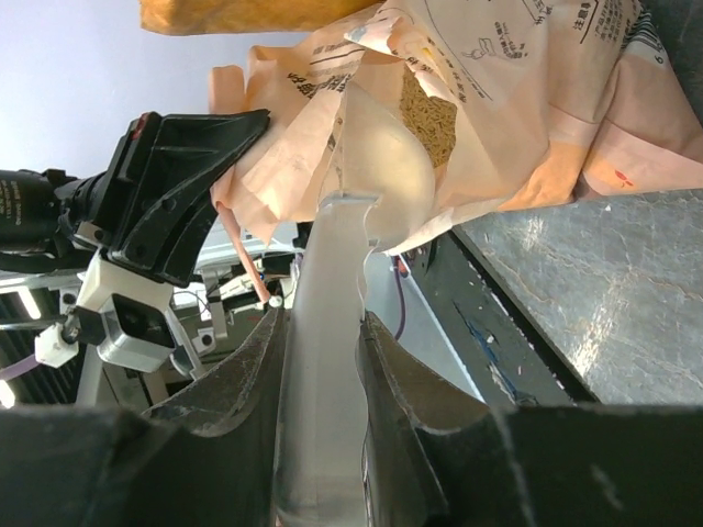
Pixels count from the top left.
Q1. how far between the point at (688, 163) and the point at (639, 202)
Use inches. Answer in JSON.
A1. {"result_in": 2}

Q2. how far between the point at (211, 406) and the point at (264, 96)
Use inches. Answer in JSON.
A2. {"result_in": 11}

Q3. how far between the point at (690, 224) and the point at (75, 322)
Use inches. Answer in JSON.
A3. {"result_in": 14}

